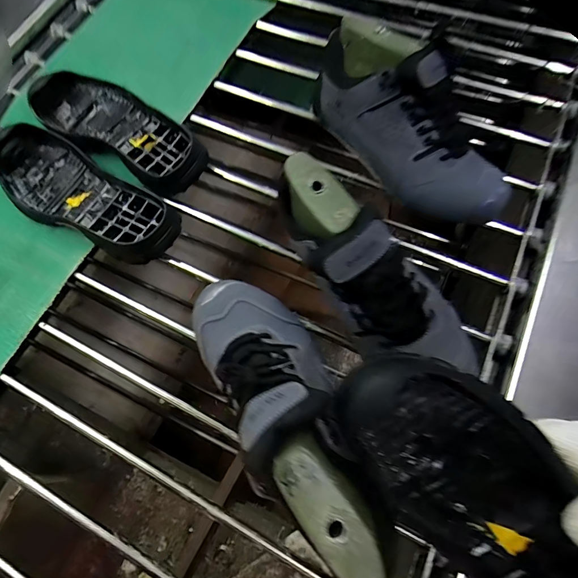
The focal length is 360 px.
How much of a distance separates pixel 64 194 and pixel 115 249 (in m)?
0.135

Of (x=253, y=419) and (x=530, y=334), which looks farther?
(x=530, y=334)

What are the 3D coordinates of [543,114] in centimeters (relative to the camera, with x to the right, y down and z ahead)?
(35.8, -24.6, 50.9)

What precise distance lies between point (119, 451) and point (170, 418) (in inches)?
13.16

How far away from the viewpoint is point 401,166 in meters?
0.412

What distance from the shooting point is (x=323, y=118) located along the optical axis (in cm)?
46.1

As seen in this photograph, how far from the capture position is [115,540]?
1.133 feet

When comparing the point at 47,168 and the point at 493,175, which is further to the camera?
the point at 47,168

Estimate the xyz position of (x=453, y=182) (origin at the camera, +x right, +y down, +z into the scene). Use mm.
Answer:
(181, -117, 396)

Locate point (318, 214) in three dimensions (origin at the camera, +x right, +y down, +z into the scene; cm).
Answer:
(2.6, -6.6, 31.7)

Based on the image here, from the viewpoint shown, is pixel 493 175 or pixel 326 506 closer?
pixel 326 506

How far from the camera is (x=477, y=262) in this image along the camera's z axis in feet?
2.645

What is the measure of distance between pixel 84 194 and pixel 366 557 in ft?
1.654

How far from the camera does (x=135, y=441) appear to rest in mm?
587

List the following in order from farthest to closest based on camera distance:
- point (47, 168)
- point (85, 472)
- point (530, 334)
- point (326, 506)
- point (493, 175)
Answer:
point (85, 472)
point (47, 168)
point (493, 175)
point (530, 334)
point (326, 506)

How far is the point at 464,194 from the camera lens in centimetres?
39.9

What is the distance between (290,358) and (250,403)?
7.1 cm

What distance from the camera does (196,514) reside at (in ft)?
1.808

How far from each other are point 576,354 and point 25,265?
0.639m

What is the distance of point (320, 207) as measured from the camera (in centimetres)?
31.8

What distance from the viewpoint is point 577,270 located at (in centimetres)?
37.7

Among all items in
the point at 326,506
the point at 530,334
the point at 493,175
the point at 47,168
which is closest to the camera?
the point at 326,506

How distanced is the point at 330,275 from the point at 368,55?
0.839 feet
